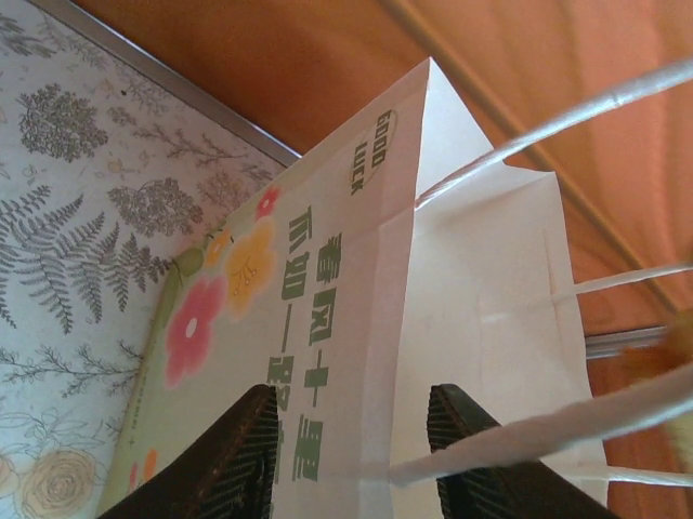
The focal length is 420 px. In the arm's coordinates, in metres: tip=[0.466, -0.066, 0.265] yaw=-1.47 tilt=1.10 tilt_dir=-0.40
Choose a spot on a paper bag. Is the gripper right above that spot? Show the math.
Paper bag: pixel (340, 297)
Spot straight below the gripper: (77, 434)
Offset right in the picture ≈ 0.021 m
Offset up in the picture ≈ 0.038 m
Picture right, in the arm's axes = (cos(yaw), sin(yaw)) = (cos(-1.47), sin(-1.47)) = (0.101, -0.995)
Picture up, in the arm's axes = (-sin(yaw), cos(yaw)) = (0.995, 0.101)
Move = offset right * picture right + offset up * picture up = 0.021 * (0.101, -0.995) + 0.038 * (0.995, 0.101) = (0.040, -0.017) m
New position = tip + move = (0.466, -0.066) + (0.040, -0.017) = (0.506, -0.083) m
Length of the move = sqrt(0.040^2 + (-0.017)^2) = 0.043 m
Lined up (within 0.02 m)? 0.043 >= 0.02, so no
